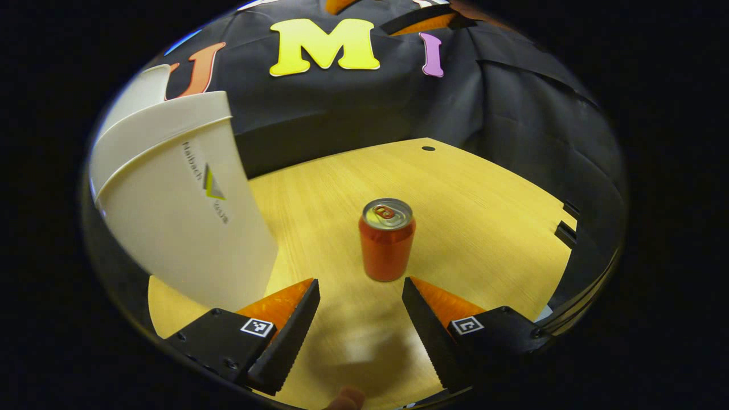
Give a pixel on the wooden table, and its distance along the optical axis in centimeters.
(484, 216), 31 centimetres

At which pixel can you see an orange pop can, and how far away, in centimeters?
(386, 239), 17 centimetres

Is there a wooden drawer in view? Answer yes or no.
No.

